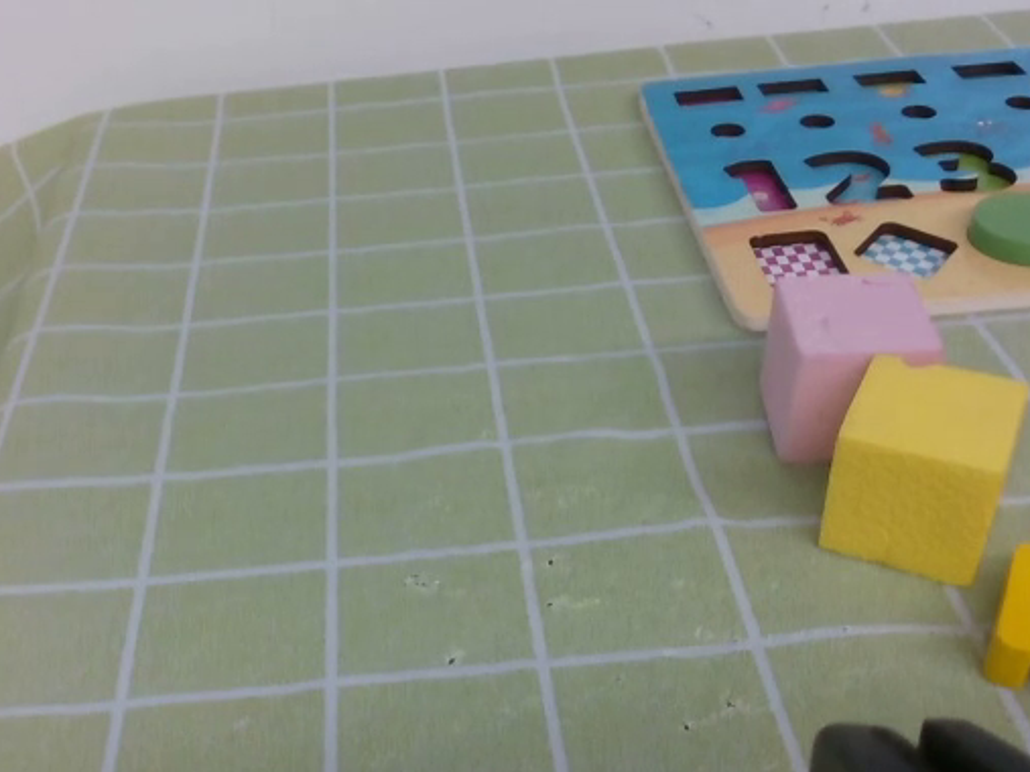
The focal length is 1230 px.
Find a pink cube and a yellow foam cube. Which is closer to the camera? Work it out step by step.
Pink cube: pixel (835, 319), depth ~ 32.1 cm
Yellow foam cube: pixel (929, 431), depth ~ 28.4 cm
Depths: 28.4 < 32.1
Answer: yellow foam cube
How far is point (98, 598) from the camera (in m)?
0.32
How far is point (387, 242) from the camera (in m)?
0.45
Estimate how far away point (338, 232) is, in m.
0.46
